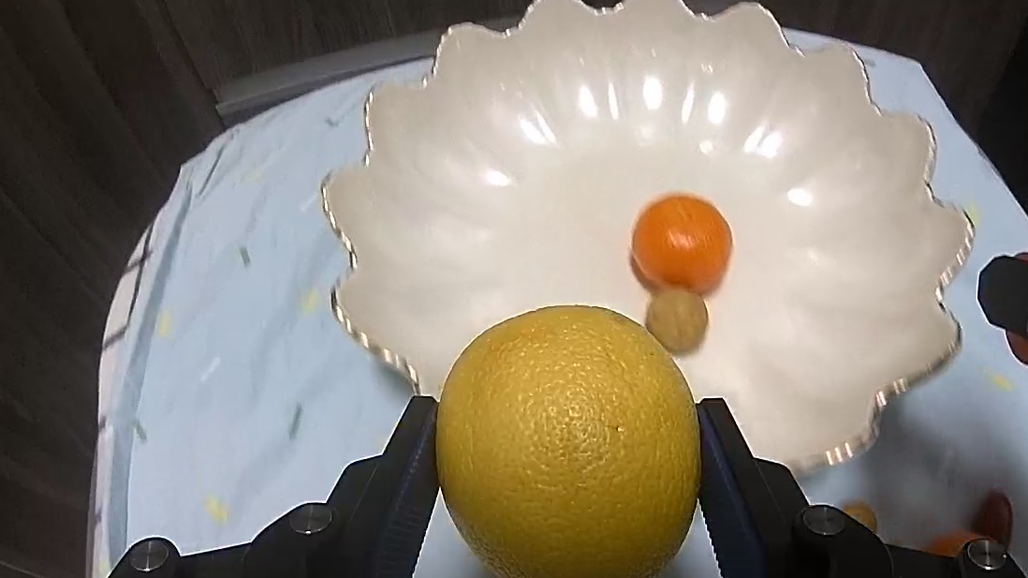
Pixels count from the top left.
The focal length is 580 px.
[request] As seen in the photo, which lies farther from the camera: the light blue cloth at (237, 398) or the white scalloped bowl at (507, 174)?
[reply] white scalloped bowl
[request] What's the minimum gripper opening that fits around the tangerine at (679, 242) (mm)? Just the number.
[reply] 44
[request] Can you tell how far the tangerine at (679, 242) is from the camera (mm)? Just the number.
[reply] 241
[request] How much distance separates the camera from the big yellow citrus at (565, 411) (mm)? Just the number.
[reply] 91
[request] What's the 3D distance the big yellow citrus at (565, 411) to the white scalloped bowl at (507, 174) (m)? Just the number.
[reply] 0.227
